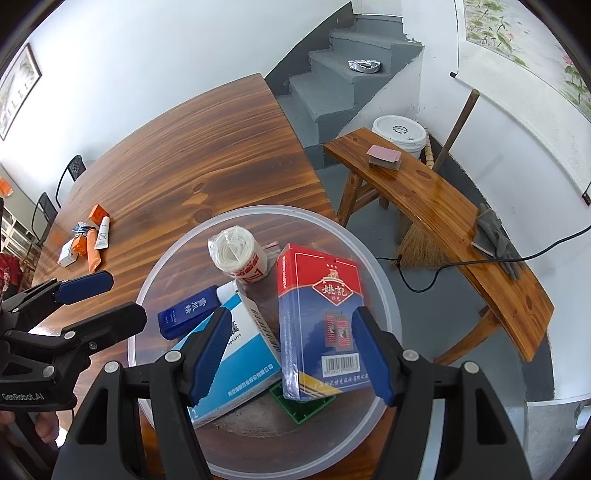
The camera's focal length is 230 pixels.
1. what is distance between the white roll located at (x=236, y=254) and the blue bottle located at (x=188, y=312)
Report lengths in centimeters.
Approximately 6.7 cm.
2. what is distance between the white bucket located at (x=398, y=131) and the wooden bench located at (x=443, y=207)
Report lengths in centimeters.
Approximately 63.6 cm.
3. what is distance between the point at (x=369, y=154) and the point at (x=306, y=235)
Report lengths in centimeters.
Approximately 58.4 cm.
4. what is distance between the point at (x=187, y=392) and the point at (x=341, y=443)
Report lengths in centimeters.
Approximately 9.9 cm.
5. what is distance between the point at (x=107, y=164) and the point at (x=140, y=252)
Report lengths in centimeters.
Approximately 59.4 cm.
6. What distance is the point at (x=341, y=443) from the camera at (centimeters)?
Approximately 9.7 cm.
